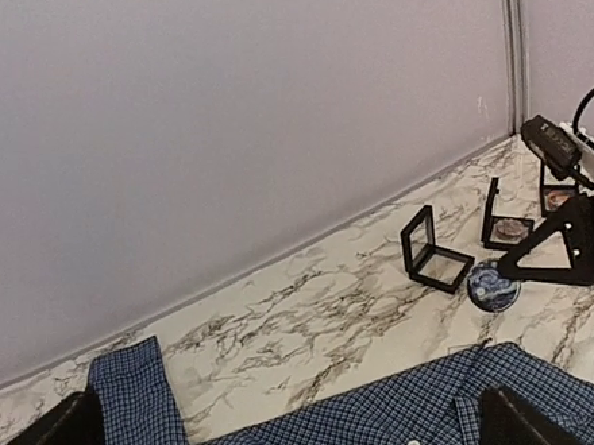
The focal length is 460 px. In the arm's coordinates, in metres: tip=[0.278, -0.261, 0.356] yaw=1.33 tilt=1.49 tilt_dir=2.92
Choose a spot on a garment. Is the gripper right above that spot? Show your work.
Garment: pixel (398, 437)
Going straight down, the gripper lands: below the image
Error right in the image ≈ 0.052 m
Error up in the image ≈ 0.162 m
Image right, in the arm's axes = (cos(yaw), sin(yaw)) = (cos(1.33), sin(1.33)) = (0.238, 0.971)
Image up, in the arm's axes = (-sin(yaw), cos(yaw)) = (-0.971, 0.238)
Move = error right × image right + error up × image up = 0.052 × (0.238, 0.971) + 0.162 × (-0.971, 0.238) = (-0.145, 0.089) m
New position = tip + move = (0.278, -0.261) + (-0.145, 0.089) = (0.133, -0.172) m
Distance to move = √((-0.145)² + 0.089²) = 0.170 m
Lined up (within 0.02 m)? 0.170 ≥ 0.02, so no
